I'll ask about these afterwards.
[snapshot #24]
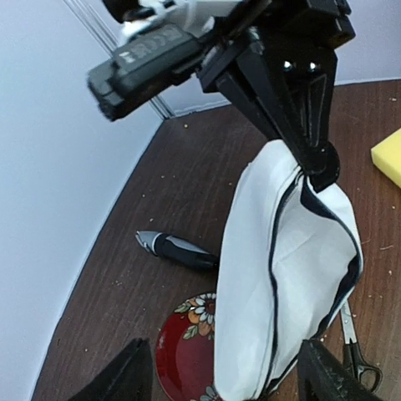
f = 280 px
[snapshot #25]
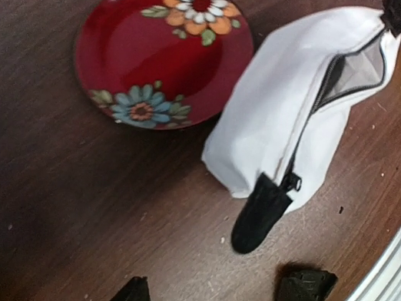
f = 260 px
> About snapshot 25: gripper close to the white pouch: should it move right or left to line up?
right
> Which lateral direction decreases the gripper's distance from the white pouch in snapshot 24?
right
